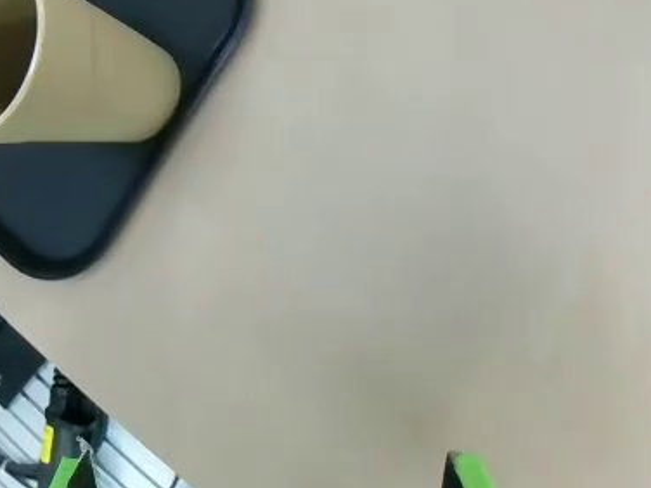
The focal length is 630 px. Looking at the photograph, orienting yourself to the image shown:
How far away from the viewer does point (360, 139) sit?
14.12 inches

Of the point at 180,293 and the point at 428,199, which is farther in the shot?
the point at 180,293

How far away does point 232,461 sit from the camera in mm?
389

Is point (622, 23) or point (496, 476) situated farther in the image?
point (496, 476)

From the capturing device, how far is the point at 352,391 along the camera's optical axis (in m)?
0.370

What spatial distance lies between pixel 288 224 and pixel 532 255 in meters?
0.143

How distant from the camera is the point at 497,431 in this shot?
355 mm

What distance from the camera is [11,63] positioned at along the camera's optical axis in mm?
309

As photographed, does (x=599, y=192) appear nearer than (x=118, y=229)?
Yes

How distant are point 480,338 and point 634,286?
0.097 meters

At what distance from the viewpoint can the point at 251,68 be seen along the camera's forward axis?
0.368 metres

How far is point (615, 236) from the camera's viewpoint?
0.334m

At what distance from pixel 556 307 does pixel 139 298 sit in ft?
0.846

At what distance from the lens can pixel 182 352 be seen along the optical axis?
39.0cm

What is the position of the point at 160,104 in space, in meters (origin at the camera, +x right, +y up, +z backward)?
(-0.096, 0.083, -0.355)

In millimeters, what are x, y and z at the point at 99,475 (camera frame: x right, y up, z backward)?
(-226, -232, -575)

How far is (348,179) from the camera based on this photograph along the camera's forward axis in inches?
14.25

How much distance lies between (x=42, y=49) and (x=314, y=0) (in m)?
0.184

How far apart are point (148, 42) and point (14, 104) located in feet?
0.433

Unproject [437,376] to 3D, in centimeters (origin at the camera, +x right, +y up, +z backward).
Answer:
(6.6, -7.7, -36.0)

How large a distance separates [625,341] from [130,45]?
0.319 meters
